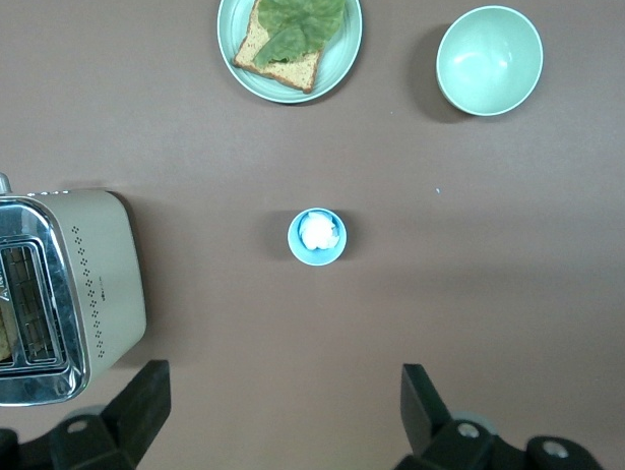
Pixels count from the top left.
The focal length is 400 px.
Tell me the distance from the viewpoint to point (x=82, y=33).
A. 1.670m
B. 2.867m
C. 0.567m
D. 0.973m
C.
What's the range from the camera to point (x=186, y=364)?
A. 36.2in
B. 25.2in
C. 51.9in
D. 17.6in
B.
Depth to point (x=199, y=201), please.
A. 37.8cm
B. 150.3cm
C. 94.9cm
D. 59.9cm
D.
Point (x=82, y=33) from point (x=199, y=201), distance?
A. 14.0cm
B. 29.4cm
B.
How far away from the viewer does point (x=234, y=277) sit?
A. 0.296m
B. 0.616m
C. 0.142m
B.
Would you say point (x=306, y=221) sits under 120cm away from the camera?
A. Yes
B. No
A.
